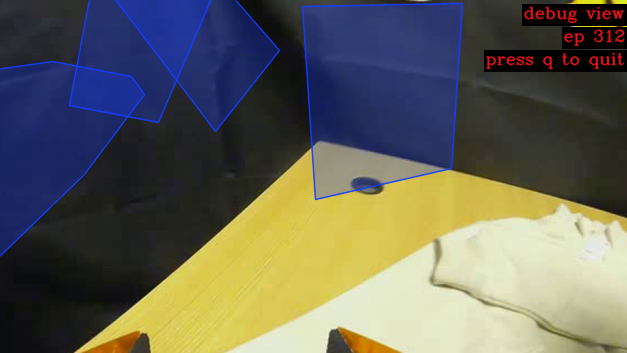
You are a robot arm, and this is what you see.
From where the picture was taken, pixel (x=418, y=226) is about 46 cm away.
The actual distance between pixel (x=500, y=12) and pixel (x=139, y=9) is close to 67 cm.
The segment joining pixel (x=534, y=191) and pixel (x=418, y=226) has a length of 31 cm.
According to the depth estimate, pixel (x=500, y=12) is 49 cm from the camera.
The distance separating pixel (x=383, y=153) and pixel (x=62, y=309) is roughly 91 cm.
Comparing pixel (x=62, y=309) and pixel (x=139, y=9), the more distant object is pixel (x=62, y=309).
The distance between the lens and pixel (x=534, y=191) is 58 cm.
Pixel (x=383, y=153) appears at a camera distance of 71 cm.
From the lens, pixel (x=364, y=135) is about 70 cm away.
